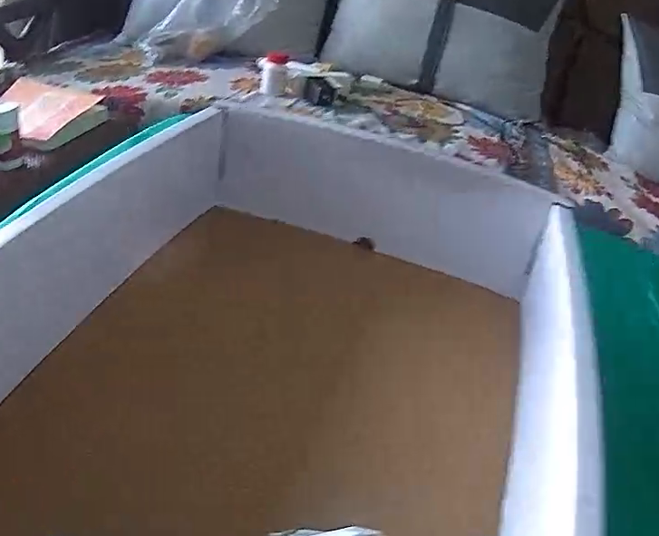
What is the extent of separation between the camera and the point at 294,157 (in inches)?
18.67

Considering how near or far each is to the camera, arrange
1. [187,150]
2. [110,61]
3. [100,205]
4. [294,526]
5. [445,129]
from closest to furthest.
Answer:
[294,526]
[100,205]
[187,150]
[445,129]
[110,61]

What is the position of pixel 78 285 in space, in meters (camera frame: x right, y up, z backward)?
(-0.163, -0.006, -0.339)

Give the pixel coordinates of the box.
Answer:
(547, 410)

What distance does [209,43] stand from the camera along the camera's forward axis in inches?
50.33

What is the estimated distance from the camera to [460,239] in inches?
18.11

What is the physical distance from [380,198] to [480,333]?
138 mm

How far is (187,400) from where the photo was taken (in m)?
0.311

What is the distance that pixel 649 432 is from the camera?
36.3 centimetres

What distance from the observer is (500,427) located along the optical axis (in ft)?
1.118

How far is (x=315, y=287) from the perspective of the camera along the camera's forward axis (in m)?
0.427

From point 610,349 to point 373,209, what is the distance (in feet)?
0.781

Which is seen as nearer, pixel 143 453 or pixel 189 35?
pixel 143 453

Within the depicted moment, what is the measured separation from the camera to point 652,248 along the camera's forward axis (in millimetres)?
849

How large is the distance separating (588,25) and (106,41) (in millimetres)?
1325

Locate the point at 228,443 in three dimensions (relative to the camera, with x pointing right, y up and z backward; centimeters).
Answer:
(-5.5, -9.6, -29.1)

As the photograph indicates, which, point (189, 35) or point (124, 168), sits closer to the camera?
point (124, 168)

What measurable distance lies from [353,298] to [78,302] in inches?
7.93
